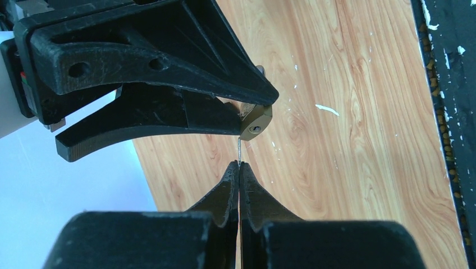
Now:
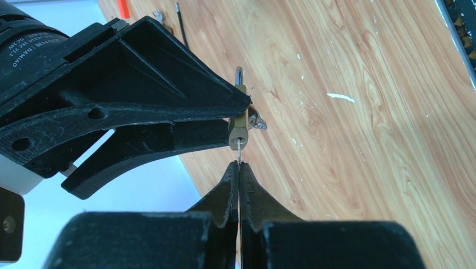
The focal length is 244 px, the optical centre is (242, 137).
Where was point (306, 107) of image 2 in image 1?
[293, 114]
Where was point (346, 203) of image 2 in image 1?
[311, 206]
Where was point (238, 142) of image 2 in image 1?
moved
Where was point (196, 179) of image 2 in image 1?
[150, 174]
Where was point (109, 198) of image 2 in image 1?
[45, 181]
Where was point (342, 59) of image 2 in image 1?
[336, 76]
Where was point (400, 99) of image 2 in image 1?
[378, 118]
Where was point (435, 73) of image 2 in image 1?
[409, 102]
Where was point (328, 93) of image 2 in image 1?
[316, 104]
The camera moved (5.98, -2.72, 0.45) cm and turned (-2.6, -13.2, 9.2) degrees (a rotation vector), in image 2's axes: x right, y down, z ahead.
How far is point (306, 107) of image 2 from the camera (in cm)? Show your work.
Same point in image 1: (293, 114)
Lens distortion: small
With the camera's turn undone = (293, 114) rotated by (2.6, 13.2, -9.2) degrees = (350, 87)
Disparity in x = 350 - 306 = 44 px
Pixels from centre = 350 - 242 = 108 px
Depth = (focal length · move right - pixels from centre · move ahead) / disparity = (244 · 5.98 - 108 · 0.45) / 44 = (1459.12 - 48.6) / 44 = 1410.52 / 44 = 32.1 cm
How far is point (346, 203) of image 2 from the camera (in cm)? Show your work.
Same point in image 1: (311, 206)
Lens distortion: small
With the camera's turn undone = (311, 206) rotated by (2.6, 13.2, -9.2) degrees = (386, 183)
Disparity in x = 386 - 346 = 40 px
Pixels from centre = 386 - 242 = 144 px
Depth = (focal length · move right - pixels from centre · move ahead) / disparity = (244 · 5.98 - 144 · 0.45) / 40 = (1459.12 - 64.8) / 40 = 1394.32 / 40 = 34.9 cm
